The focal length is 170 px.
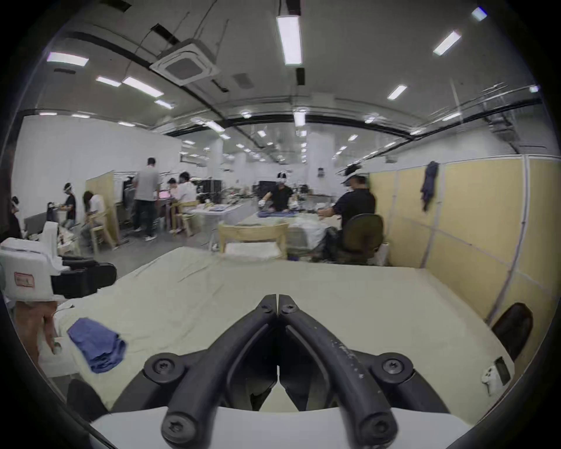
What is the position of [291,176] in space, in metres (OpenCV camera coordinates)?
(0.479, -2.241, 7.539)

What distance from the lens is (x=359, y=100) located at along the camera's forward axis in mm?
5494

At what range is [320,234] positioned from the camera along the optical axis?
2.025 m

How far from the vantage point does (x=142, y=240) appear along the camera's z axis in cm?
249.1

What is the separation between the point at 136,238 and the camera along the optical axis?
2536 mm

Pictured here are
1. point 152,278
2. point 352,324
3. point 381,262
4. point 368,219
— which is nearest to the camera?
point 352,324

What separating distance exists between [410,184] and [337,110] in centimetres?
577.9

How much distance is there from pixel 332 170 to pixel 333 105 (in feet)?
9.393

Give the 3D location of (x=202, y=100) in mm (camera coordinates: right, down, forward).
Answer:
(-2330, -3712, 3655)

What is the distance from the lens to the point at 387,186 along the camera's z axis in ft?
7.447

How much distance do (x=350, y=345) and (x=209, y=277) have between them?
75.3 cm

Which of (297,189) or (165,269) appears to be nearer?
(165,269)

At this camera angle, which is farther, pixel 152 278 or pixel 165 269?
pixel 165 269

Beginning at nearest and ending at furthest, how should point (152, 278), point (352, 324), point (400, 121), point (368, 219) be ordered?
point (352, 324), point (152, 278), point (368, 219), point (400, 121)

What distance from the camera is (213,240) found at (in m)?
2.026

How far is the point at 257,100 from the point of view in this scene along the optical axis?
17.938 ft

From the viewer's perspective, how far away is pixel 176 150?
5.381 meters

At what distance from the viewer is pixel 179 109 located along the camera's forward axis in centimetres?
596.8

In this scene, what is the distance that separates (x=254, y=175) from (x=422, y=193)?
768.1cm

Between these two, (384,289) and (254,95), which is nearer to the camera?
(384,289)

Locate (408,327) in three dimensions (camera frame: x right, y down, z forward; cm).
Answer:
(51.9, 41.7, 45.4)

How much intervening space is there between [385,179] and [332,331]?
8.604 ft

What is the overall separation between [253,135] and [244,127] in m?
0.636
